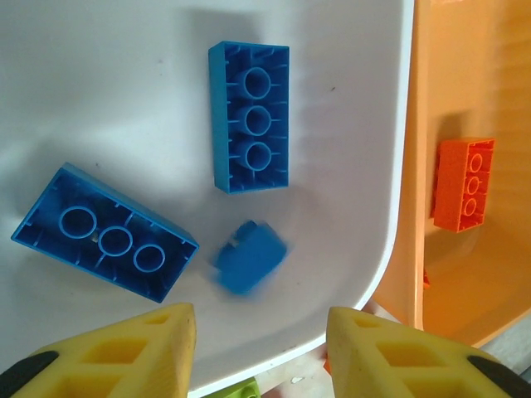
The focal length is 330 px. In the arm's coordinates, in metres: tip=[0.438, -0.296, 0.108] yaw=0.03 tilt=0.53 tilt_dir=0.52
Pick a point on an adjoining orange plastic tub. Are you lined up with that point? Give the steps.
Adjoining orange plastic tub: pixel (415, 166)
Going straight down, the gripper lands at: (197, 249)
Offset right in the image ≈ 0.082 m
Offset up in the image ≈ 0.039 m
Image right, in the arm's axes = (cos(yaw), sin(yaw)) = (cos(0.03), sin(0.03)) = (1.000, 0.030)
Image up, in the arm's axes = (-sin(yaw), cos(yaw)) = (-0.030, 1.000)
Move = offset right · image right + offset up · image up = 0.082 · (1.000, 0.030) + 0.039 · (-0.030, 1.000) = (0.081, 0.041) m
New position = tip + move = (0.438, -0.296) + (0.081, 0.041) = (0.519, -0.255) m
Length of the move = √(0.081² + 0.041²) = 0.091 m
Lined up (within 0.02 m)? 0.091 ≥ 0.02, so no
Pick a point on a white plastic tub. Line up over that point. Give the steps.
White plastic tub: pixel (124, 83)
Going straight down, the gripper lands at: (197, 249)
Offset right in the image ≈ -0.024 m
Offset up in the image ≈ 0.073 m
Image right, in the arm's axes = (cos(yaw), sin(yaw)) = (cos(0.03), sin(0.03)) = (1.000, 0.030)
Image up, in the arm's axes = (-sin(yaw), cos(yaw)) = (-0.030, 1.000)
Move = offset right · image right + offset up · image up = -0.024 · (1.000, 0.030) + 0.073 · (-0.030, 1.000) = (-0.026, 0.072) m
New position = tip + move = (0.438, -0.296) + (-0.026, 0.072) = (0.412, -0.224) m
Length of the move = √((-0.026)² + 0.072²) = 0.077 m
Lined up before the move (within 0.02 m)? 0.077 ≥ 0.02, so no
